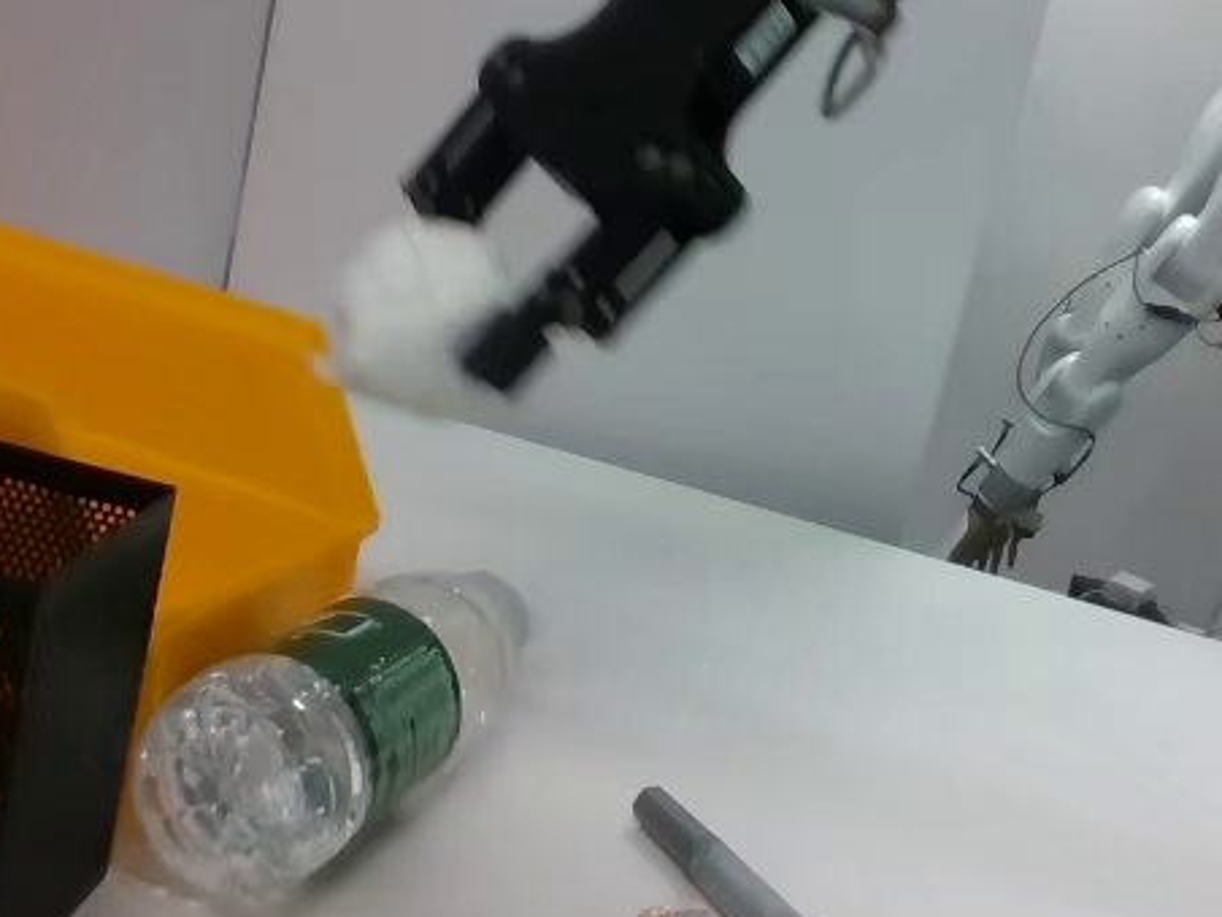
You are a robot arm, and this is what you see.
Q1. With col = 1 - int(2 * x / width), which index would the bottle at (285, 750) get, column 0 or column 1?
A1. column 1

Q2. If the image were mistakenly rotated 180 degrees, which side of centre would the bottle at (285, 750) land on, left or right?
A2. right

